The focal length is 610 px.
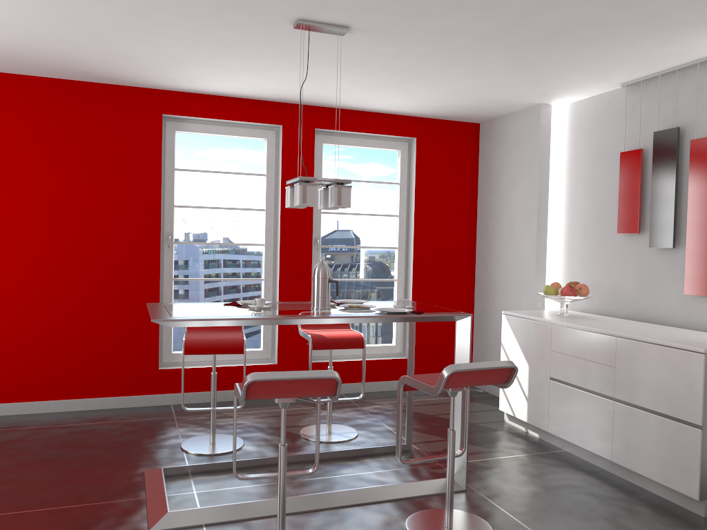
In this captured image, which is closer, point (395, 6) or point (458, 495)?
point (395, 6)

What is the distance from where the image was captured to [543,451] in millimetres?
4152

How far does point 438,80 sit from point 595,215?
1.64 m

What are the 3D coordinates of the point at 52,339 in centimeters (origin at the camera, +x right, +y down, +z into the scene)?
(-236, 58, 479)

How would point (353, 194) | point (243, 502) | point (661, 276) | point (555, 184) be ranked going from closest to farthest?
1. point (243, 502)
2. point (661, 276)
3. point (555, 184)
4. point (353, 194)

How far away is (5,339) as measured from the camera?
4.68 meters

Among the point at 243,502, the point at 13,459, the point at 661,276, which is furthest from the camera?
the point at 661,276

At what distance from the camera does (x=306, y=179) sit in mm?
3310

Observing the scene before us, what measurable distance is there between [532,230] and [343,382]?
2.17 meters

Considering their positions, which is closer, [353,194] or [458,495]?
[458,495]

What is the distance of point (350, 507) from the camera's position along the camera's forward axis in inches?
126

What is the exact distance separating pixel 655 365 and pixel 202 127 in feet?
12.8

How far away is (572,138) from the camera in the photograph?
16.7 ft

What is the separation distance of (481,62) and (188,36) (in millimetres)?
1882

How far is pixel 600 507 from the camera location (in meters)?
3.27

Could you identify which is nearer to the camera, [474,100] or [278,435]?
[278,435]

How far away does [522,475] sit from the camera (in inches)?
146

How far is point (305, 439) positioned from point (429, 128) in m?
3.16

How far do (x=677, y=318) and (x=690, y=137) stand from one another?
3.93 feet

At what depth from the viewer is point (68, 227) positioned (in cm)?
480

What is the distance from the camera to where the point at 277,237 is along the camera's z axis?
546 cm

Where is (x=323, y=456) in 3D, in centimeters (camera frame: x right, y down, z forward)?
(-19, 122, 388)

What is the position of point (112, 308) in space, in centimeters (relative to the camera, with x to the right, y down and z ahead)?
(-194, 35, 493)
